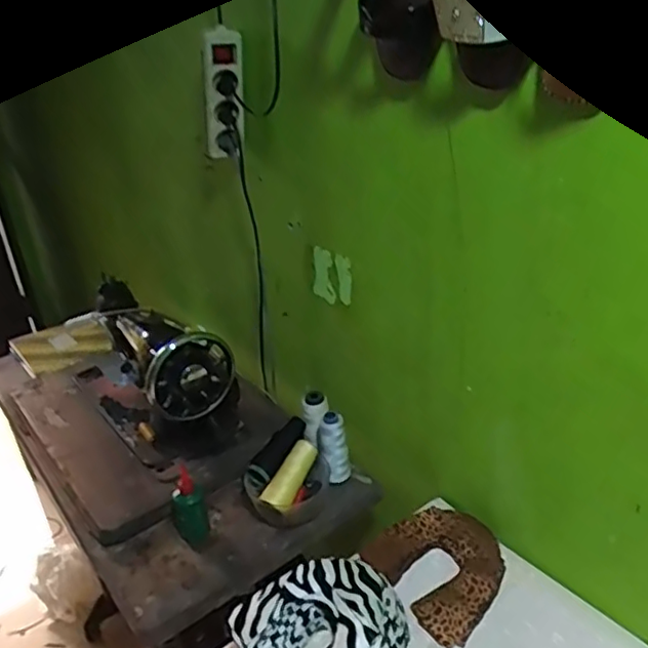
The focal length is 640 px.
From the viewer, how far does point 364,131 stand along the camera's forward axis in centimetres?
77.9

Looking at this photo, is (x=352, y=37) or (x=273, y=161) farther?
(x=273, y=161)

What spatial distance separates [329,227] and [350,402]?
0.296 m

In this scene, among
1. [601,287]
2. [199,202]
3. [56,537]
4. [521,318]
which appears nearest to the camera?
[601,287]

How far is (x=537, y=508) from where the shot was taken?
2.530ft

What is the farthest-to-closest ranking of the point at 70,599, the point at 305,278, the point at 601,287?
the point at 70,599, the point at 305,278, the point at 601,287

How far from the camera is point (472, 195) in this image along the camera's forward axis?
663mm

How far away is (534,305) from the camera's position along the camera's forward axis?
2.203 ft

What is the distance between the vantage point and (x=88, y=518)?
0.912 metres

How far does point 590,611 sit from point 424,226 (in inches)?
19.00

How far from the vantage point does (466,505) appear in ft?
2.828

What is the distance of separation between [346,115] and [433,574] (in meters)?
0.576

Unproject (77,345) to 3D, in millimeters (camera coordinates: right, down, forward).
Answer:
(-509, 43, 1324)

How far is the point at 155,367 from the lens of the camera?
35.55 inches

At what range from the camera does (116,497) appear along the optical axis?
0.958m

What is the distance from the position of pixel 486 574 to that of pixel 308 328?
455mm

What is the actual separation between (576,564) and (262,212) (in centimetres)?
64.1

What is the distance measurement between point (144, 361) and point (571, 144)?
0.672m

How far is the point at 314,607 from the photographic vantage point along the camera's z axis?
2.400 ft

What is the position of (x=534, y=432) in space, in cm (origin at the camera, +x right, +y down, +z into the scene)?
(24.3, 12.5, 74.0)

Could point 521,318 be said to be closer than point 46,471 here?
Yes

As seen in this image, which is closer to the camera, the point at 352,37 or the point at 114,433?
the point at 352,37

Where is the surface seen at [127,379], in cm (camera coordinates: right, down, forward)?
(-37.6, 10.7, 122.8)
